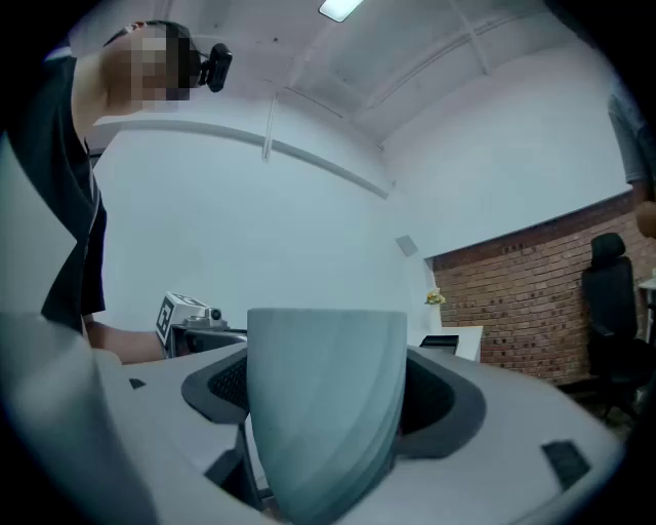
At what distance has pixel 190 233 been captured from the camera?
0.552 meters

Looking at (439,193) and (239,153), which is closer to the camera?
(239,153)

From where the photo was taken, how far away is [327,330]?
0.224ft

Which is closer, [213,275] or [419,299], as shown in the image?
[213,275]

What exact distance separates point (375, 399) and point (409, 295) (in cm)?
151.1

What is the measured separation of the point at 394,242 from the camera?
4.616 feet

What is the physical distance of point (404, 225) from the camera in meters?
1.352

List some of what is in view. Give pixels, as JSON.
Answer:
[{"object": "cup", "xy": [325, 406]}]

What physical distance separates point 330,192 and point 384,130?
1471mm

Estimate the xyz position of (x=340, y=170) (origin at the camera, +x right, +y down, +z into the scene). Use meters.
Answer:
(0.107, -0.760, 1.167)

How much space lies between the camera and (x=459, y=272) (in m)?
1.189

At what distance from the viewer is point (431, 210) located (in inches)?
51.37

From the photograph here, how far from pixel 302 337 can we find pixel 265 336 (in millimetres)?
22

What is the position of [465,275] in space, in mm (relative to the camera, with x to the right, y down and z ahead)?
(1263, 117, 1137)

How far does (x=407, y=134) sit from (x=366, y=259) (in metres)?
1.721

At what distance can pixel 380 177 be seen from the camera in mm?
1480

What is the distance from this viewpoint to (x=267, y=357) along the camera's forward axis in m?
0.071

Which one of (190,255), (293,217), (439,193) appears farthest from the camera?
(439,193)
